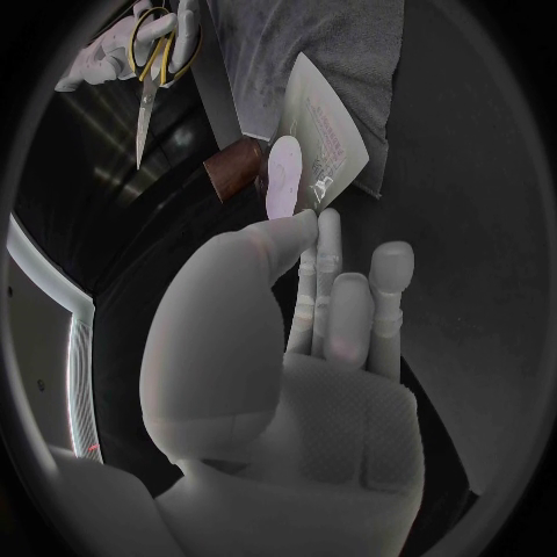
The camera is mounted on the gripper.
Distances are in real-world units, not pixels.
The distance separating the spot at pixel (383, 211) and the spot at pixel (412, 222) is roughly 3.0 centimetres.
The depth gap between the spot at pixel (409, 221) and the farther spot at pixel (368, 199) is 3.0 centimetres.
The segment joining the spot at pixel (409, 221) and the spot at pixel (368, 199) has a length of 4.5 centimetres.
The spot at pixel (226, 163) and the spot at pixel (414, 236) are 31.0 centimetres apart.
The range from the camera to the spot at pixel (226, 163) is 26.1 centimetres.
The distance between the lens and the spot at pixel (414, 236) is 10.6 centimetres.
The range from the camera to the spot at pixel (179, 224) is 100.6 centimetres.
